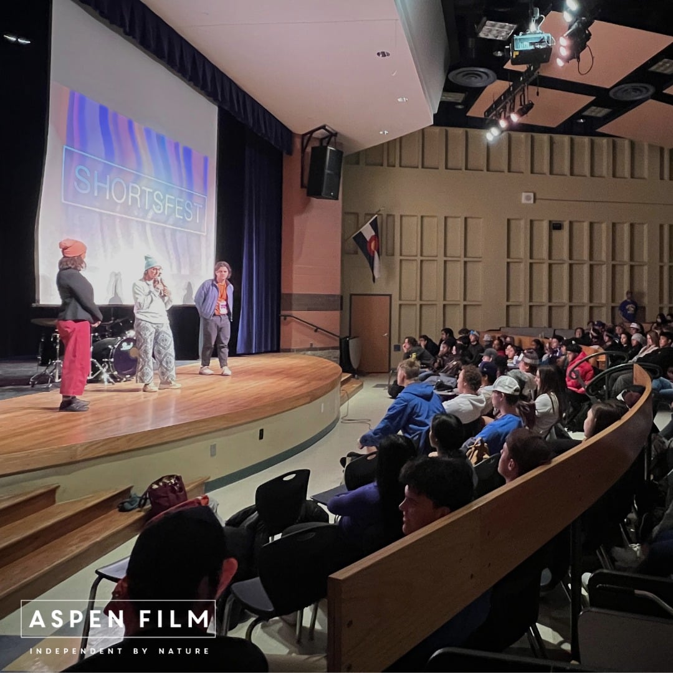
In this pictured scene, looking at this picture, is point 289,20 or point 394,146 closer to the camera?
point 289,20

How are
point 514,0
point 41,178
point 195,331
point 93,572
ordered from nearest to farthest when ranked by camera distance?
1. point 93,572
2. point 41,178
3. point 514,0
4. point 195,331

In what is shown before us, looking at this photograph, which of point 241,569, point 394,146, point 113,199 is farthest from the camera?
point 394,146

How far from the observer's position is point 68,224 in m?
4.89

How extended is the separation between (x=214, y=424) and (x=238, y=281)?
16.7 ft

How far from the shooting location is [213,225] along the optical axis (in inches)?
295

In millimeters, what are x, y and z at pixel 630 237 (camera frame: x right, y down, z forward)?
(6555, -2199, 12586)

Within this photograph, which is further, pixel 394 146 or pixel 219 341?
pixel 394 146

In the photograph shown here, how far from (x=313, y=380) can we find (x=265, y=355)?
3296 millimetres

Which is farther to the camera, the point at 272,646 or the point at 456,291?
the point at 456,291

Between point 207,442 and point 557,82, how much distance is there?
898 centimetres

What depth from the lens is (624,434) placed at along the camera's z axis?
1.94m

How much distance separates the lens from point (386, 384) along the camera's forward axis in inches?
412

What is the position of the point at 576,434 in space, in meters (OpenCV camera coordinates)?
(1.82, 0.74, 4.29)

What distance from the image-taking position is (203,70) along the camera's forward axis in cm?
678

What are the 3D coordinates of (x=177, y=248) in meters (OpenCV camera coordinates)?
(-1.85, -1.02, 6.61)

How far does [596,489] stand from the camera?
1713 millimetres

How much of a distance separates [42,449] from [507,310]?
10.8 m

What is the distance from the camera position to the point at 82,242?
5.01 metres

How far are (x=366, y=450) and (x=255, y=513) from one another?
4.31 ft

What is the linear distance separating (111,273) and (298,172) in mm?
5252

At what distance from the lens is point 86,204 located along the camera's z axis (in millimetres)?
5074

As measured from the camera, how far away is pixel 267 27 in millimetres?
6020
